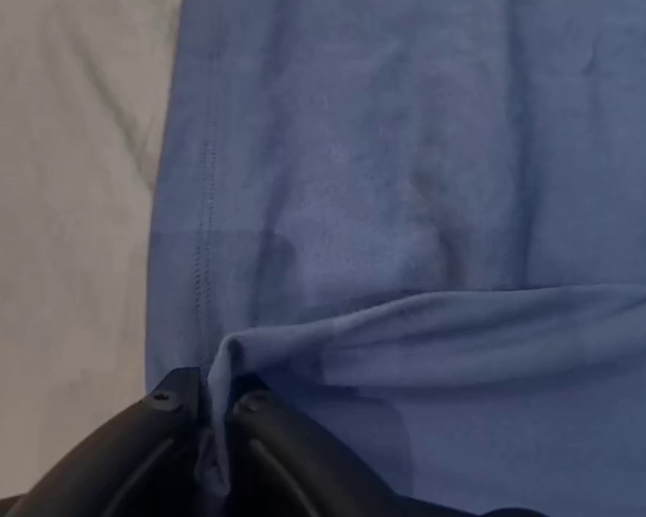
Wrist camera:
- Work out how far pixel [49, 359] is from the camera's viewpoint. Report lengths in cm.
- about 11.5cm
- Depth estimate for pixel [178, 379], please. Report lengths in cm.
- about 10.0cm
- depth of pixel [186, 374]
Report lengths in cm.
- about 10.4cm
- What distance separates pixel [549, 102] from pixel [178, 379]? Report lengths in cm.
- about 18.5cm
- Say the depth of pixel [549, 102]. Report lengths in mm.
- about 170mm
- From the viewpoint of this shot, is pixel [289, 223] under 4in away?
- no
